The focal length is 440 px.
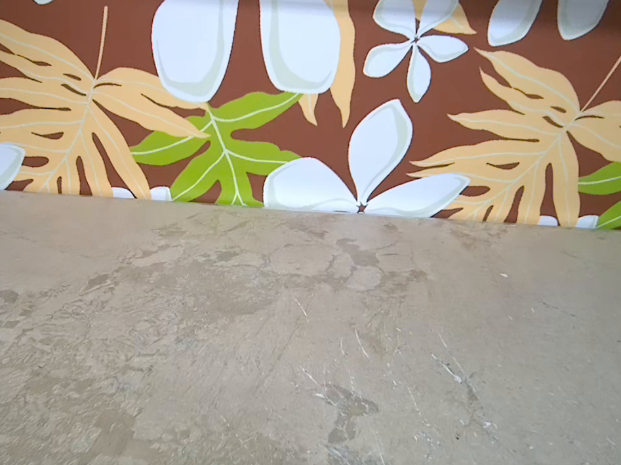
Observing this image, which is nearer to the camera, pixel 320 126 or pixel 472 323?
pixel 472 323

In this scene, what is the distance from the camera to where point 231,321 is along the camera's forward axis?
316 millimetres

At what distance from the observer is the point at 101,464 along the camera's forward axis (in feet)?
0.662

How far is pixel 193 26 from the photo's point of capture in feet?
1.410

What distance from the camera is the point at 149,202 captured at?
17.55 inches

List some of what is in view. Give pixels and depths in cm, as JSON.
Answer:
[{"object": "bare tabletop", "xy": [202, 333], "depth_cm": 29.9}]

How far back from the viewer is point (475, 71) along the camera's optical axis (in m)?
0.502

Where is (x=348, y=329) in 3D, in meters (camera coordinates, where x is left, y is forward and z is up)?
(-0.025, 0.334, -0.068)

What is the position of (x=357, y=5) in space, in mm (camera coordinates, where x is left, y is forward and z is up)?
(-36, 452, 196)

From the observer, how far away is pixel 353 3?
0.450 metres

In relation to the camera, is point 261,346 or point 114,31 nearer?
point 261,346

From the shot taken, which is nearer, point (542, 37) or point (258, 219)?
point (258, 219)

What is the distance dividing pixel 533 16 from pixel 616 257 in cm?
23.1

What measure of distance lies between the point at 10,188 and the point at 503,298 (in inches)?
20.36

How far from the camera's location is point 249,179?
1.675 feet

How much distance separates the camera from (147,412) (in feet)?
0.770

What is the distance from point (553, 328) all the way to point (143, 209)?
1.207 feet

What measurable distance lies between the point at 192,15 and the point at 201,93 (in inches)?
2.64
